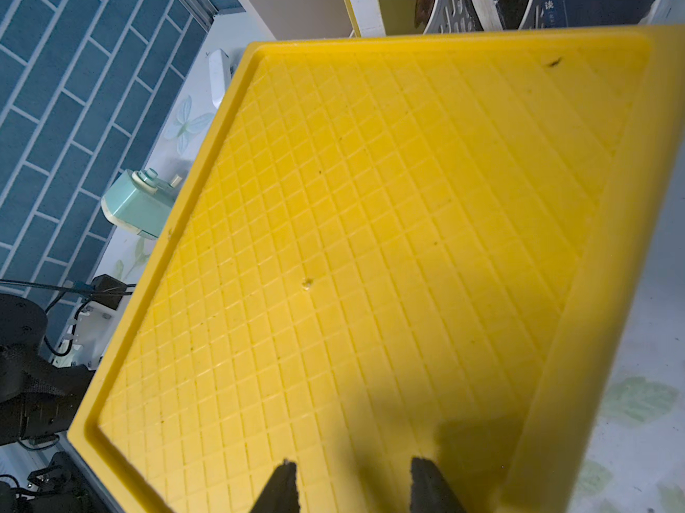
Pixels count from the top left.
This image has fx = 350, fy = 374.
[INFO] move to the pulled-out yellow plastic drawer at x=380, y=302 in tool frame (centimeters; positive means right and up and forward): 1.1, 2.8, 3.9
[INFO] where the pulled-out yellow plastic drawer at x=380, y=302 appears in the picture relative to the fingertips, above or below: above
